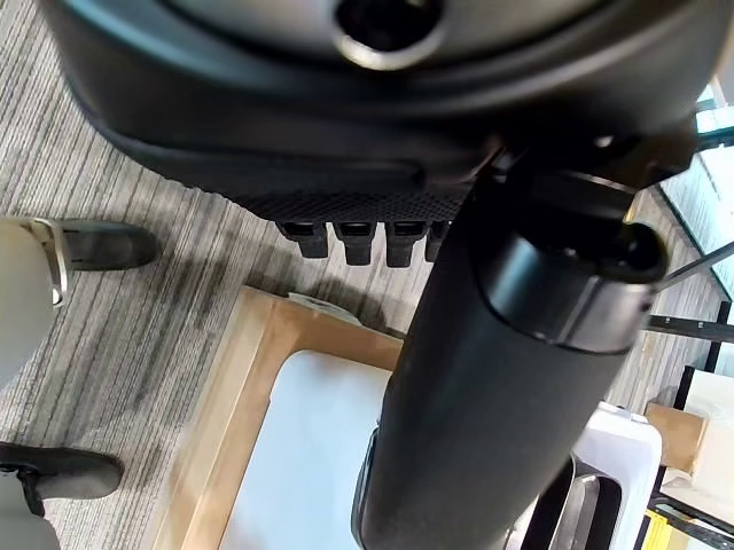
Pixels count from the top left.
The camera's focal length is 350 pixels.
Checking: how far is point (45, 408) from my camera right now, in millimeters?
455mm.

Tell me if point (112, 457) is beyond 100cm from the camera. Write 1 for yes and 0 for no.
0

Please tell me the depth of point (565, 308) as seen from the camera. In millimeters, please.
I'd estimate 61mm.

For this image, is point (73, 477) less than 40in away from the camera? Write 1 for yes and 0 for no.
1

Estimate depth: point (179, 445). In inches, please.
Depth: 21.2in.

